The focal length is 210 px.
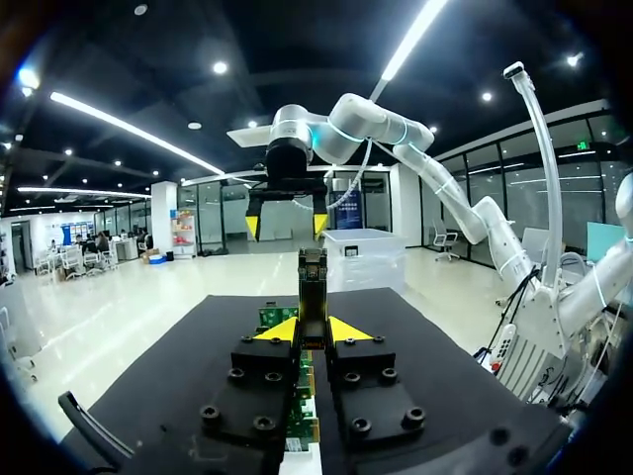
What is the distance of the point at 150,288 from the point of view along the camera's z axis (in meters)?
2.683

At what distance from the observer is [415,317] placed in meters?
0.495

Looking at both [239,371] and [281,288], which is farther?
[281,288]

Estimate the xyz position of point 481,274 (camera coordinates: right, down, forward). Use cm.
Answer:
(294.9, 61.2, 290.1)

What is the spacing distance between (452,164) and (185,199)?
7312mm

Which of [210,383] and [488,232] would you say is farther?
[488,232]

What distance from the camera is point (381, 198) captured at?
5.537 metres

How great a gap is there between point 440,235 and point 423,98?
10.159 feet

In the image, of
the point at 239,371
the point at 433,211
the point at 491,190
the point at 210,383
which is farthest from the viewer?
the point at 433,211

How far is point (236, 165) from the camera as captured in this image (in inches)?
202.78

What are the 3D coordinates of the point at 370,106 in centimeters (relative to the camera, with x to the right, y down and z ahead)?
(11.7, -30.4, 39.0)

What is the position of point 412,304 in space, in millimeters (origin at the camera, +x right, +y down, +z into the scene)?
(1137, 765, 2253)

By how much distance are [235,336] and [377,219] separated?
545.2 centimetres

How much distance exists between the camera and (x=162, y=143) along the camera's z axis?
257.3 cm

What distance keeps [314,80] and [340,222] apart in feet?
11.650

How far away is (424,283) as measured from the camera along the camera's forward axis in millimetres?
2907

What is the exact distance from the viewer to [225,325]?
490 mm

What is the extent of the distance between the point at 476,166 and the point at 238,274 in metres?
5.421

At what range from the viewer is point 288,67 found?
1794mm

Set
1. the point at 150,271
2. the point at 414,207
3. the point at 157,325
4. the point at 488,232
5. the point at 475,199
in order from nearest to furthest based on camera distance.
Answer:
the point at 488,232 < the point at 157,325 < the point at 475,199 < the point at 150,271 < the point at 414,207

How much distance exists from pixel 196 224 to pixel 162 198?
1365mm

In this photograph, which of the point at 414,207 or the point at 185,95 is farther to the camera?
the point at 414,207

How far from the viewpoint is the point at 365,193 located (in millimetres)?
5496
